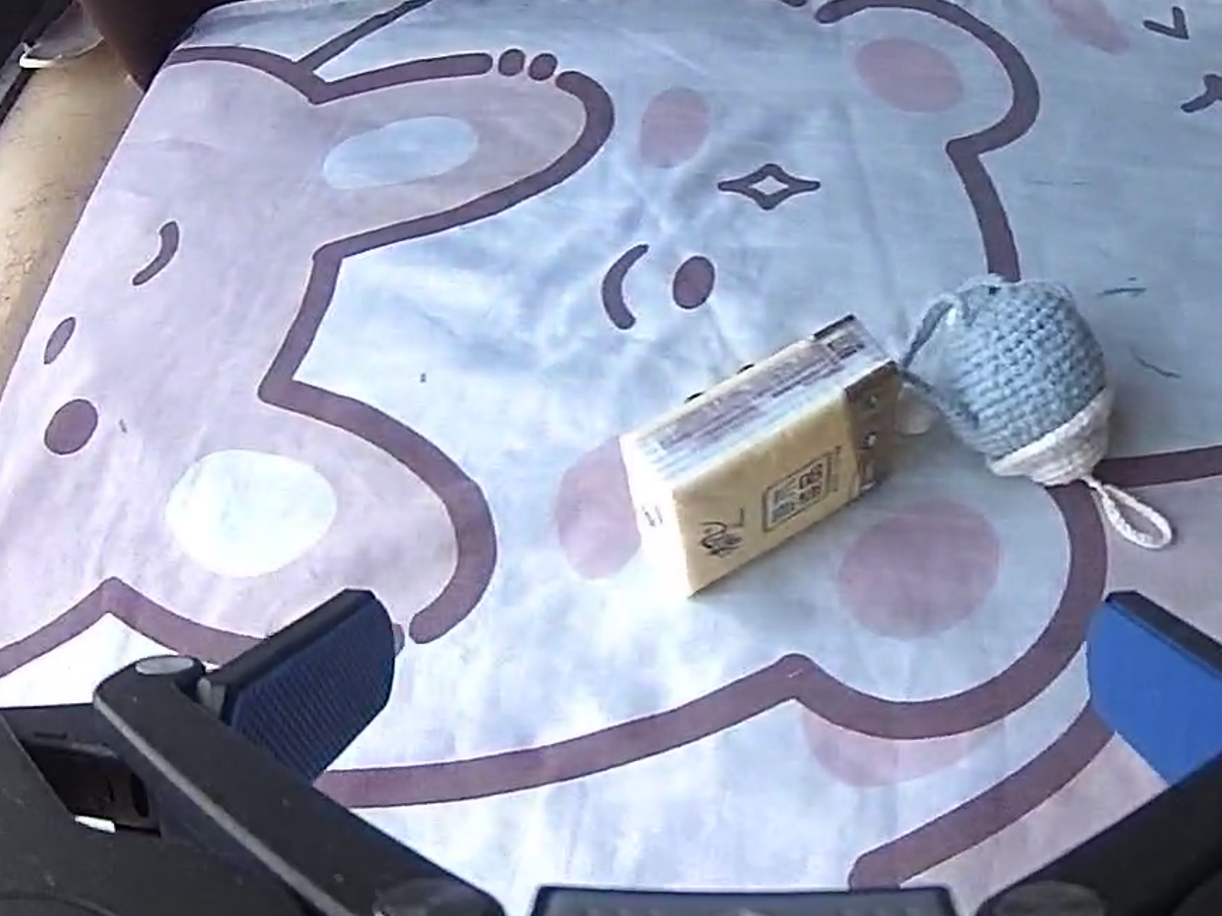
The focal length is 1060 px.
- relative to the camera, is the yellow tissue pack farther or closer than the cartoon-print cloth at (x=603, y=175)? Answer in JSON.
- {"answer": "closer"}
- In the photo, is the yellow tissue pack right or left of the blue-and-white crocheted toy? Answer in JSON.
- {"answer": "left"}
- Which direction, right or left, would a robot push the blue-and-white crocheted toy to get it to the cartoon-print cloth at (x=603, y=175)? Answer in JSON.
- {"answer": "left"}
